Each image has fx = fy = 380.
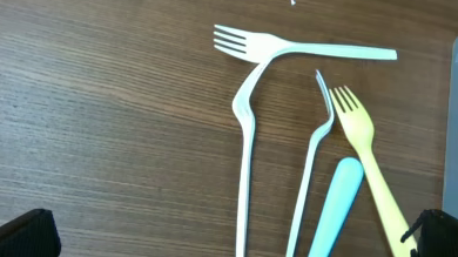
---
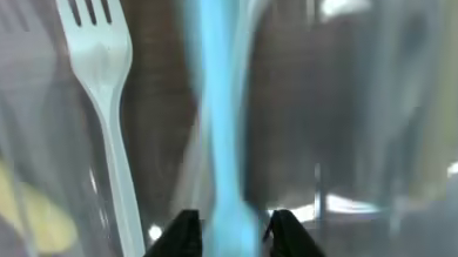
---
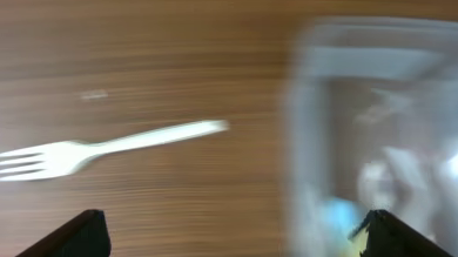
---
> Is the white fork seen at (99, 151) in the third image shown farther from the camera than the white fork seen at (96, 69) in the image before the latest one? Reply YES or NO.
YES
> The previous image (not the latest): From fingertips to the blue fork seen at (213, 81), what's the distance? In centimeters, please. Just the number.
9.7
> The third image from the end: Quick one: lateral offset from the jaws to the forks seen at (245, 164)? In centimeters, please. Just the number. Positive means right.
0.4
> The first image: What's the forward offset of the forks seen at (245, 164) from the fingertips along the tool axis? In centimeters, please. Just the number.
17.2
